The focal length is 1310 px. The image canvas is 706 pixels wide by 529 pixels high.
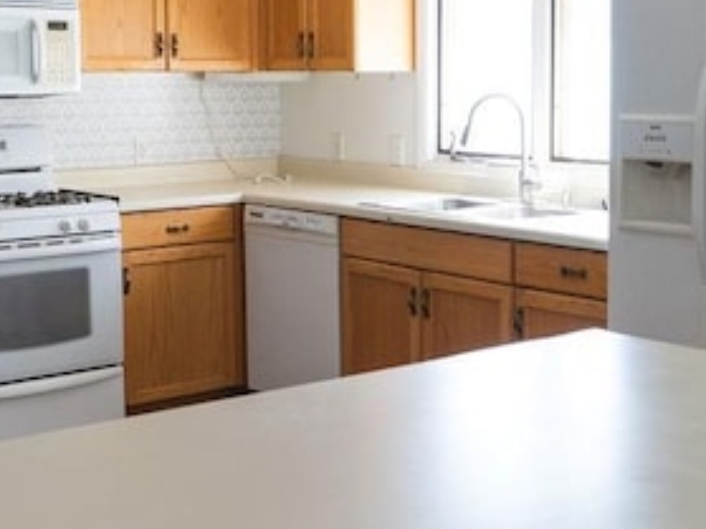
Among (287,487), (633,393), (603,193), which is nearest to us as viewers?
(287,487)

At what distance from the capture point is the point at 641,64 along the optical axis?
3433 millimetres

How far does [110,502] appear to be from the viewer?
1526mm

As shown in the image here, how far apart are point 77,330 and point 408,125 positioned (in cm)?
161

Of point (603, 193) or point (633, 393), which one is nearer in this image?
point (633, 393)

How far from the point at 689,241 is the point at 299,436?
1.86 m

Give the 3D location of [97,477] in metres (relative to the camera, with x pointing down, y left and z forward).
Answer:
(0.26, 0.31, 1.62)

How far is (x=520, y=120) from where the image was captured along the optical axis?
4.88m

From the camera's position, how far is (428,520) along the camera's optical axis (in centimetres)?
145

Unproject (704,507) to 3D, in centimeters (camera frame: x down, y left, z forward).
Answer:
(27, -39, 148)

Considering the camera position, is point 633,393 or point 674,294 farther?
point 674,294

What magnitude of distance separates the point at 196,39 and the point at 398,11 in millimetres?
852

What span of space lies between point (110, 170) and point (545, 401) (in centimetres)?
396

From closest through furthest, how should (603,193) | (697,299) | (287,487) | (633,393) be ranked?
(287,487), (633,393), (697,299), (603,193)

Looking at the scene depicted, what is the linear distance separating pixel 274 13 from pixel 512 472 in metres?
4.20

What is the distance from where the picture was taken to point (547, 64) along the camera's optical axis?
483 centimetres

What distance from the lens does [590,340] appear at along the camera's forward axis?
2401 mm

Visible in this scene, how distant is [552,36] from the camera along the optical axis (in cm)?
481

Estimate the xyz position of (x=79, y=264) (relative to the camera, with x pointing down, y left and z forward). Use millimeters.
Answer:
(-2, 996, 4810)

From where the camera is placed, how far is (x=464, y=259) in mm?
4296

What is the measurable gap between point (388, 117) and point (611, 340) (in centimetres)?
325

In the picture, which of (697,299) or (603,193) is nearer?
(697,299)

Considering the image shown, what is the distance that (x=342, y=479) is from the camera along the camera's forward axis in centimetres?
160
